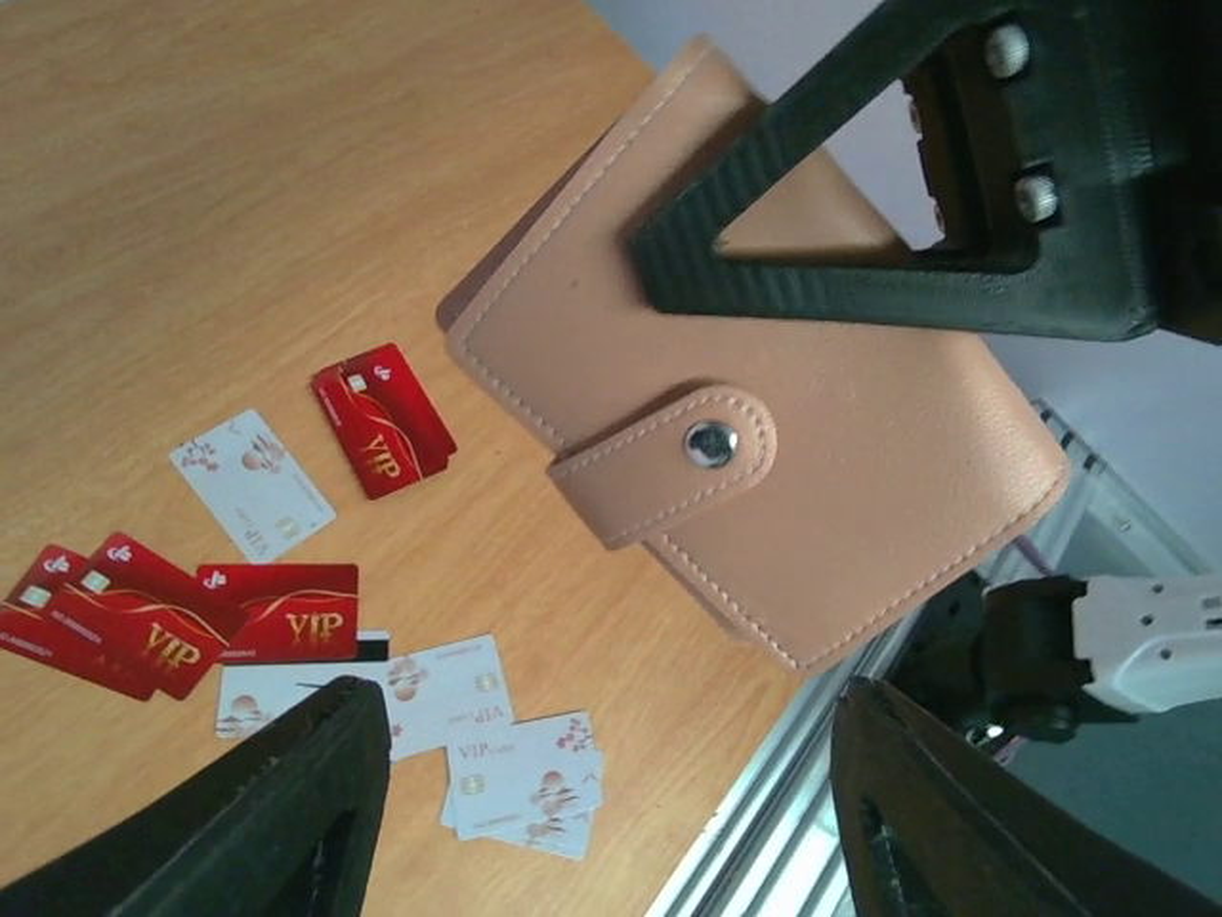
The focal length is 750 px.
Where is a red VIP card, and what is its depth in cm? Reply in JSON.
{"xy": [155, 619], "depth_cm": 39.0}
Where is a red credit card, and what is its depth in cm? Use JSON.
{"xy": [392, 434], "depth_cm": 47.0}
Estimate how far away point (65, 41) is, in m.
0.493
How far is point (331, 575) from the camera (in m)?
0.429
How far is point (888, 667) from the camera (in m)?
0.536
